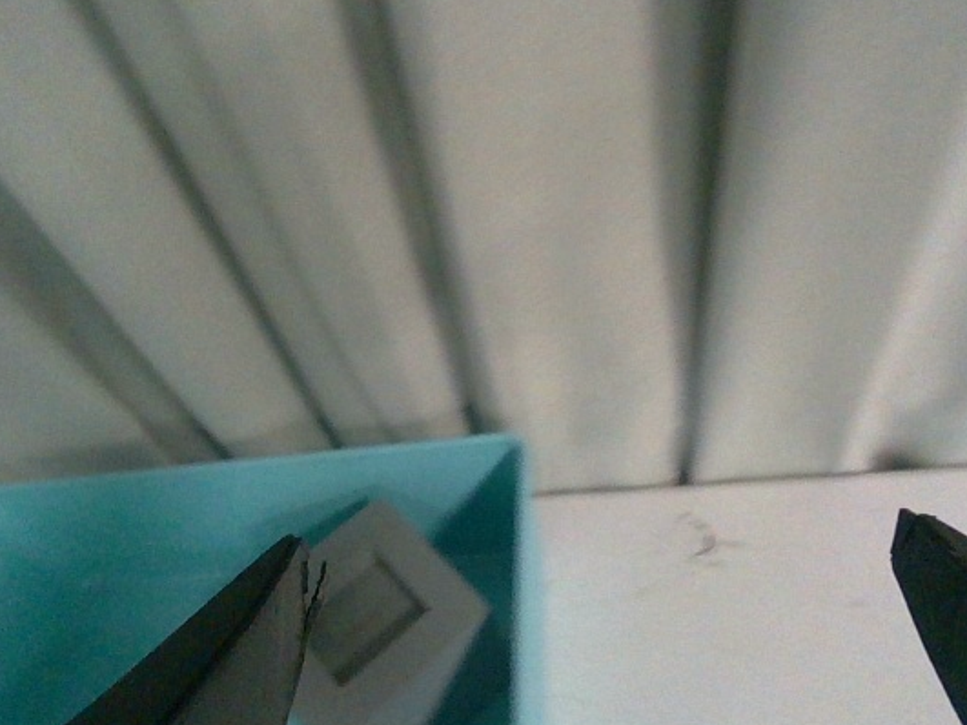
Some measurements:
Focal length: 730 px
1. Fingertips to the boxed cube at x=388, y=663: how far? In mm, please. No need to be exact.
248
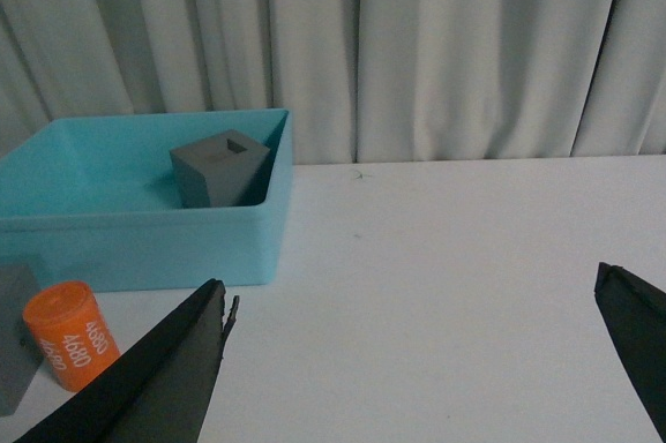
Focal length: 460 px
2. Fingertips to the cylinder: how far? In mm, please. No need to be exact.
358
